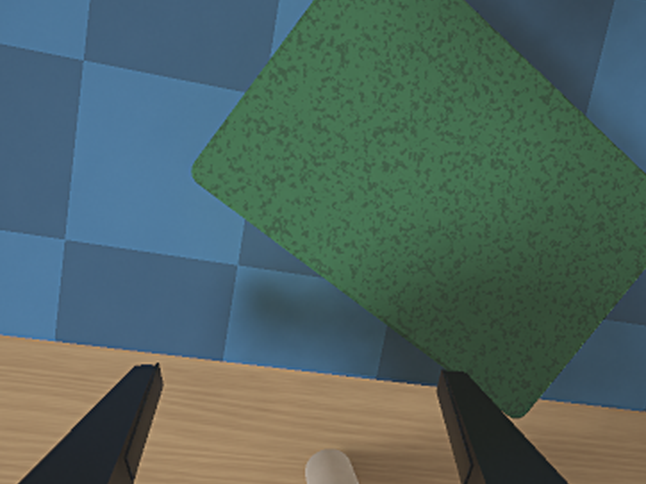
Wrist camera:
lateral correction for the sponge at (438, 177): Right.
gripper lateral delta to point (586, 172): Right: 7.2 centimetres.
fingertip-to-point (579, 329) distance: 7.7 centimetres.
